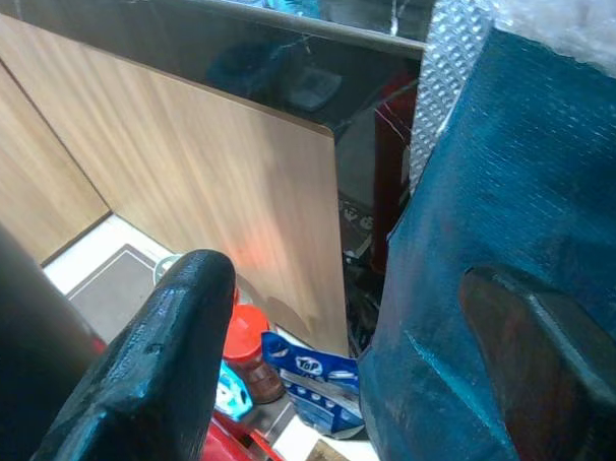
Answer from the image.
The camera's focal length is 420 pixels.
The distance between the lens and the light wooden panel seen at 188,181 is 736 mm.
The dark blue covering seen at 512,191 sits 175 mm from the camera.
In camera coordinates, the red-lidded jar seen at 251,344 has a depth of 776 mm.
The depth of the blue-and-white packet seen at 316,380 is 755 mm.
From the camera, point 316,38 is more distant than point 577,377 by 250 mm.
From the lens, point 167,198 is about 890 mm away.
